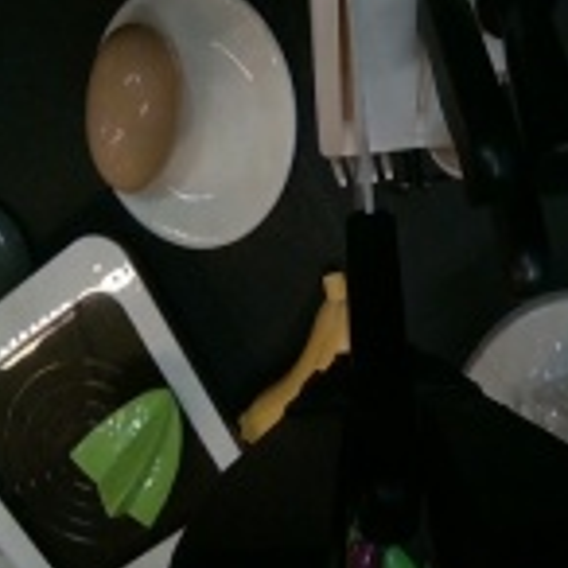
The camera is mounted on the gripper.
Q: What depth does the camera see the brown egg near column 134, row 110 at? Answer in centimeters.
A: Around 28cm.
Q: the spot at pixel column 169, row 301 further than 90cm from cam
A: nope
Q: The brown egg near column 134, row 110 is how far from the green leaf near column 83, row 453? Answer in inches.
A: Straight line: 5in.
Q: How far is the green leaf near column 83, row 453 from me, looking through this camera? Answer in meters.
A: 0.30m or so.
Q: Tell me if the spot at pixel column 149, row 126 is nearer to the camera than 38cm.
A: yep
